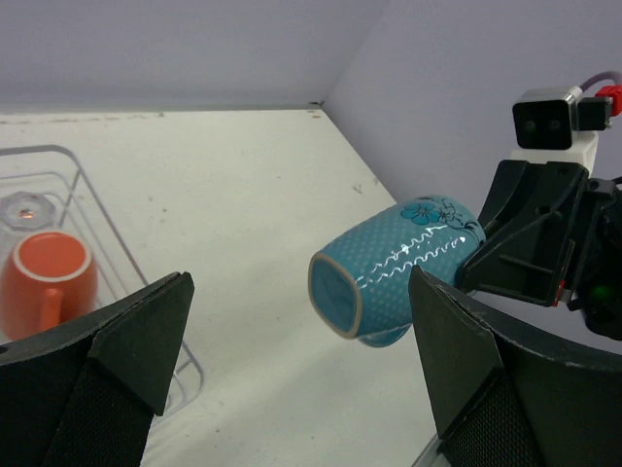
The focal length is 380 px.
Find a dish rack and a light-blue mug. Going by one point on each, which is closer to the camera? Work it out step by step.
Dish rack: pixel (97, 209), depth ≈ 51.0 cm
Light-blue mug: pixel (389, 282), depth ≈ 20.7 cm
Compare the depths: 20.7 < 51.0
Answer: light-blue mug
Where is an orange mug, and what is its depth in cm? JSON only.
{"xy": [49, 282], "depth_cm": 31.2}
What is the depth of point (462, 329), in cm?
9.1
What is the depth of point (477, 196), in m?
0.830
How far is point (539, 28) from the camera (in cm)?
68.8
